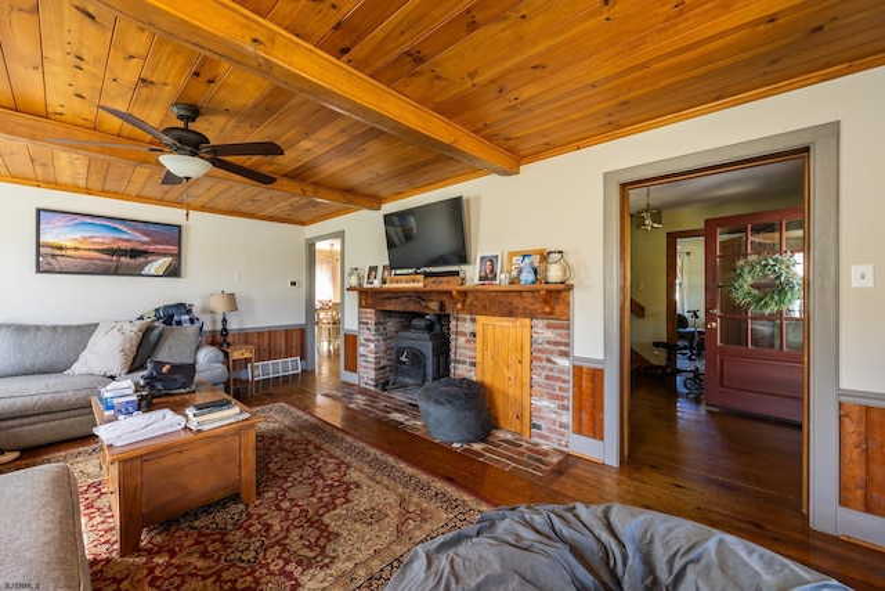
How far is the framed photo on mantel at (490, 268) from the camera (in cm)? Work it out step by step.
Edge pixels: (489, 253), (489, 283)
True size ~ 27.7 cm
Size in the image = 283 - 253 = 30 px
Focal length ~ 360 px
Depth = focal length * true size / size in the image = 360 * 27.7 / 30 = 332.4 cm
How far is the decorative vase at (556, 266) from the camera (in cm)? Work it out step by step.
Edge pixels: (557, 250), (557, 283)
True size ~ 26.1 cm
Size in the image = 283 - 250 = 33 px
Depth = focal length * true size / size in the image = 360 * 26.1 / 33 = 284.7 cm
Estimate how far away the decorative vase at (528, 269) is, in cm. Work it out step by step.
Edge pixels: (527, 254), (527, 285)
True size ~ 24.6 cm
Size in the image = 285 - 254 = 31 px
Depth = focal length * true size / size in the image = 360 * 24.6 / 31 = 285.7 cm
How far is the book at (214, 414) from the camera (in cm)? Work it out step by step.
Edge pixels: (186, 415), (240, 411)
True size ~ 31.2 cm
Size in the image = sqrt((240 - 186)**2 + (415 - 411)**2) = 54 px
Depth = focal length * true size / size in the image = 360 * 31.2 / 54 = 208.0 cm
